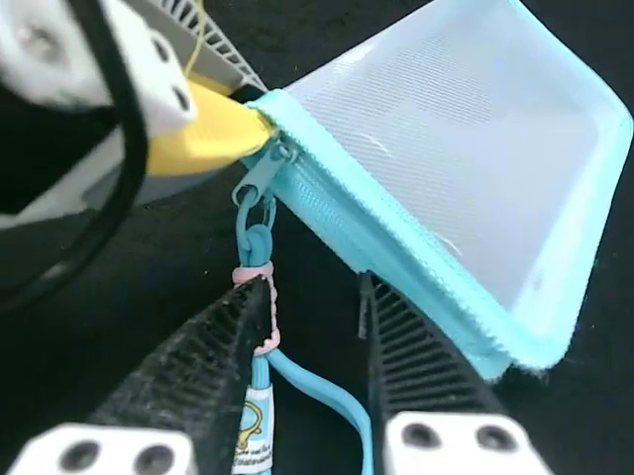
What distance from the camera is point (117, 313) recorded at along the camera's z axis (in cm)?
17.7

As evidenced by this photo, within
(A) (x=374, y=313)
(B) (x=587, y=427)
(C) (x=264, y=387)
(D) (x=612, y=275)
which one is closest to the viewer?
(A) (x=374, y=313)

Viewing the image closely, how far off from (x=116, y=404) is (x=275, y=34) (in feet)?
0.71

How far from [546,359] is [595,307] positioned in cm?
11.1

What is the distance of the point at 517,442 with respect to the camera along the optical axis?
74 mm

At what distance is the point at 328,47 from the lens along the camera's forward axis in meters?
0.25

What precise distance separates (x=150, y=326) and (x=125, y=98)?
0.13 meters

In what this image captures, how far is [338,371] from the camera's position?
0.18m

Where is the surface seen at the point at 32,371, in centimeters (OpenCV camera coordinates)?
(-10.1, 5.1, 16.3)

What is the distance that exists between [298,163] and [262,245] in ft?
0.12

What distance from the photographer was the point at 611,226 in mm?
240

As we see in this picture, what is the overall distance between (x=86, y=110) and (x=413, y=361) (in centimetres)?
7.7

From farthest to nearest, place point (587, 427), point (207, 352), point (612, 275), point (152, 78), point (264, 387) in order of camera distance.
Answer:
point (612, 275) → point (587, 427) → point (264, 387) → point (207, 352) → point (152, 78)

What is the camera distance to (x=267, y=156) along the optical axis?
0.13 meters

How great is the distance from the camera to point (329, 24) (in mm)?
256

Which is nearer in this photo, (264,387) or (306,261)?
(264,387)

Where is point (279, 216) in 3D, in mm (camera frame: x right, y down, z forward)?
(-14, -7, 204)

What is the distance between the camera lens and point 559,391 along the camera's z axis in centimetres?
19.8

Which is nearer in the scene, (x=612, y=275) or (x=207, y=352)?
(x=207, y=352)

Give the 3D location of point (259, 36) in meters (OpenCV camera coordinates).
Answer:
(-0.028, -0.105, 0.241)

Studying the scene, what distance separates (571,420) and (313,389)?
11.5 centimetres

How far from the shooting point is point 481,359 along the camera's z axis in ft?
0.45

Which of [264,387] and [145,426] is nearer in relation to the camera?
[145,426]
